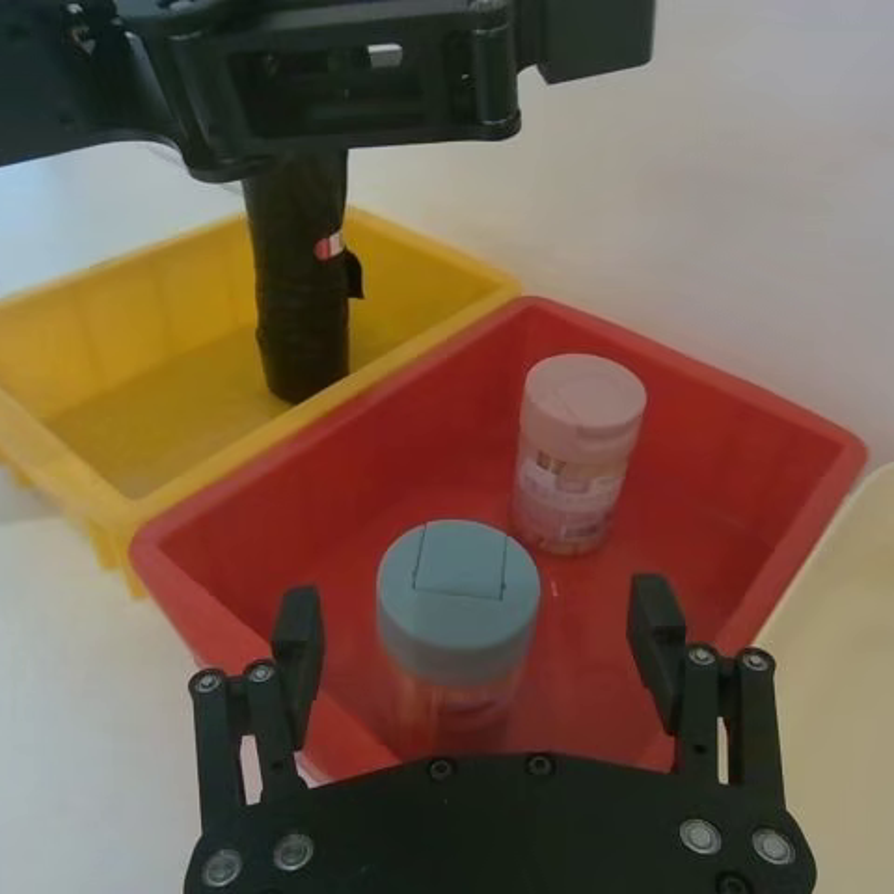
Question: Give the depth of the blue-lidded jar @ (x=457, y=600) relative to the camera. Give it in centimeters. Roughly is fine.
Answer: I'd say 21 centimeters.

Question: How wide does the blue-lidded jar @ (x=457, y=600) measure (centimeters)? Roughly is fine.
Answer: 5 centimeters

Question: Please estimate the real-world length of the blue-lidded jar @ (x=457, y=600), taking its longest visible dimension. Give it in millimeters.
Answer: That's around 71 millimeters.

